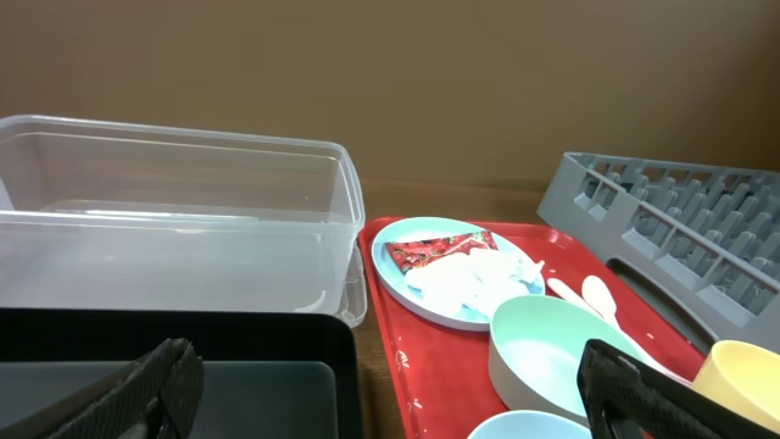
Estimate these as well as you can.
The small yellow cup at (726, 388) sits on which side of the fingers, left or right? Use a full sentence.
To bring the tool in line with the small yellow cup at (726, 388), nudge it right.
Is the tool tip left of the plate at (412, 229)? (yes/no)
Yes.
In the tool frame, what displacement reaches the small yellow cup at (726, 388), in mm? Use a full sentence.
Move the gripper 204 millimeters to the right, 123 millimeters down and 98 millimeters forward.
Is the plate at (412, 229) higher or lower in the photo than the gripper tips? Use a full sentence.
In the photo, the plate at (412, 229) appears higher than the gripper tips.
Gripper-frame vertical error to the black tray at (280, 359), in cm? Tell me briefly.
It's 15.3 centimeters down in the gripper's frame.
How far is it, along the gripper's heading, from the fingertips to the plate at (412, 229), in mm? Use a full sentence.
The fingertips would draw even with the plate at (412, 229) after a forward move of 348 millimeters.
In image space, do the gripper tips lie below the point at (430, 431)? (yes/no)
No.
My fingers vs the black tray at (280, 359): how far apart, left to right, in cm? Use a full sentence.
The horizontal offset in the image from the tool tip to the black tray at (280, 359) is 8.3 centimeters to the left.
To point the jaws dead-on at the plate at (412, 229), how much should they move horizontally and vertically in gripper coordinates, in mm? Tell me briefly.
You'd move 25 millimeters to the right and 145 millimeters down.
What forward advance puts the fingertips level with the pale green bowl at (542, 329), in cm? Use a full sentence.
The gripper's remaining advance to be level with the pale green bowl at (542, 329) is 19.6 centimeters.
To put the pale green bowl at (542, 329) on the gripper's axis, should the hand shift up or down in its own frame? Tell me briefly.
You'd move down.
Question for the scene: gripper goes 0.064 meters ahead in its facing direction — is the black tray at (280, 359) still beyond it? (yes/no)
Yes.
